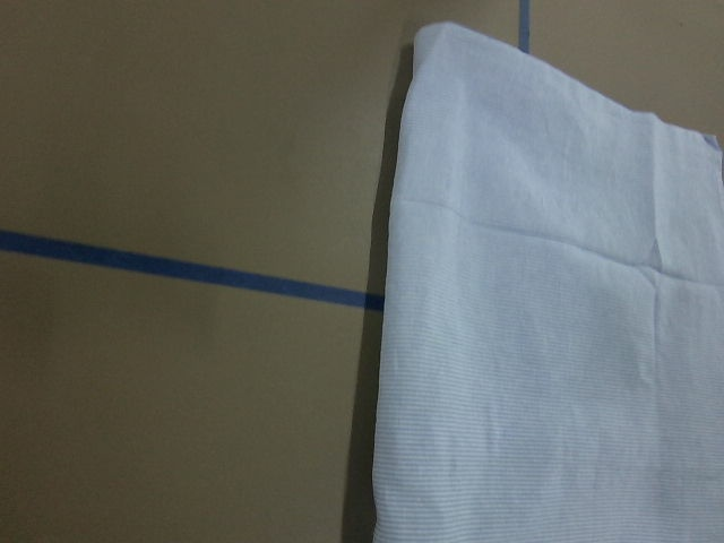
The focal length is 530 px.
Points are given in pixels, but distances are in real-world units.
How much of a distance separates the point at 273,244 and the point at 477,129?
0.447 feet

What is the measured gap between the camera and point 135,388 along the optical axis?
0.748 ft

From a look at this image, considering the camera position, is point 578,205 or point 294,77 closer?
point 294,77

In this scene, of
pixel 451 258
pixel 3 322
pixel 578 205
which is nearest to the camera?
pixel 3 322

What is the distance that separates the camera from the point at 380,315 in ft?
0.91

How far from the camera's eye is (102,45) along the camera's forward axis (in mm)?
236

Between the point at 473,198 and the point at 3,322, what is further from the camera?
the point at 473,198

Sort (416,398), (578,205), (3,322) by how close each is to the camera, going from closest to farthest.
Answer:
(3,322) → (416,398) → (578,205)

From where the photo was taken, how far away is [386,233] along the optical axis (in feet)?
0.93

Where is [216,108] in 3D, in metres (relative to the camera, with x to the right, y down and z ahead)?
(-0.070, -0.080, 0.253)

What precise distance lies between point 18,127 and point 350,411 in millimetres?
195

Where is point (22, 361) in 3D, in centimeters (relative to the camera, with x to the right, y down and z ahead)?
(-13.8, 3.5, 21.3)

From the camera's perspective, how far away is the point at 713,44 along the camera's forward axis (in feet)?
1.33

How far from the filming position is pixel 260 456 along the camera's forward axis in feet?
0.81

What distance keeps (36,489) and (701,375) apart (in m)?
0.39

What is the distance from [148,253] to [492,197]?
0.613 ft

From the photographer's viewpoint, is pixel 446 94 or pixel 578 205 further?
pixel 578 205

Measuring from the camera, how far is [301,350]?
0.26m

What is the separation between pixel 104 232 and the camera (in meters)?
0.23

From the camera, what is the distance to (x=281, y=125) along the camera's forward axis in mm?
265

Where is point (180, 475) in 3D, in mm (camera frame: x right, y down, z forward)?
(-80, 89, 232)

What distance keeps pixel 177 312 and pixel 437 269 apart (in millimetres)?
130

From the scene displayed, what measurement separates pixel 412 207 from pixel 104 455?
183 millimetres
